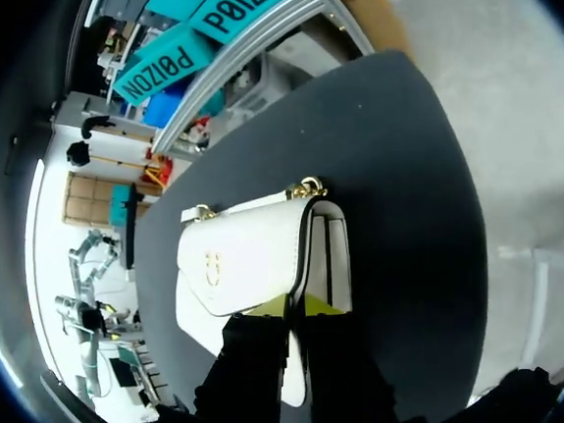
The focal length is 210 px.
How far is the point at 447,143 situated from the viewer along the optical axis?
10.3 centimetres

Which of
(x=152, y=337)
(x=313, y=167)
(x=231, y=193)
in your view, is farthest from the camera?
(x=152, y=337)

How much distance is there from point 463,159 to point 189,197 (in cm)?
39.4

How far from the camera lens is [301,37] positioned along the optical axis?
24.95 inches

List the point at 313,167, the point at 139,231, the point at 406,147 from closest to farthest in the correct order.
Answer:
1. the point at 406,147
2. the point at 313,167
3. the point at 139,231

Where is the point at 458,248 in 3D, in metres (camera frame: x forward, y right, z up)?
(0.093, 0.109, -0.023)

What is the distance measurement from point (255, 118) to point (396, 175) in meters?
0.198

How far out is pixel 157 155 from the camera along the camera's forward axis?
3.157 meters

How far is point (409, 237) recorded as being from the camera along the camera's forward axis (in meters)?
0.117

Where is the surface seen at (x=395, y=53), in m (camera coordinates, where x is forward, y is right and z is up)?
(0.131, 0.104, 0.151)

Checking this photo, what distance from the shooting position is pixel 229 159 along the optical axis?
0.281m

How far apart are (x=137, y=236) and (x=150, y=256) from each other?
0.357 metres

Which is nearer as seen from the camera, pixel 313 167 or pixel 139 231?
pixel 313 167

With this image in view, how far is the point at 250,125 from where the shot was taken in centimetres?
25.9

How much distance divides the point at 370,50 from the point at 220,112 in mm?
1900

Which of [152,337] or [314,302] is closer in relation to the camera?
[314,302]

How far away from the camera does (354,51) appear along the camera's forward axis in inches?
31.86

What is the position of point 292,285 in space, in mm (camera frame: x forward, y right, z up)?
(114, 6, -42)

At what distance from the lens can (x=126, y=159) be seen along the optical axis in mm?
2824

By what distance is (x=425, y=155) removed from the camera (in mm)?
115

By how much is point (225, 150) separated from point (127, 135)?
3.597 metres

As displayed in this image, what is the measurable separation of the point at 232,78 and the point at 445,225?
4.517 ft

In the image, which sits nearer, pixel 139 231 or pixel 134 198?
pixel 139 231
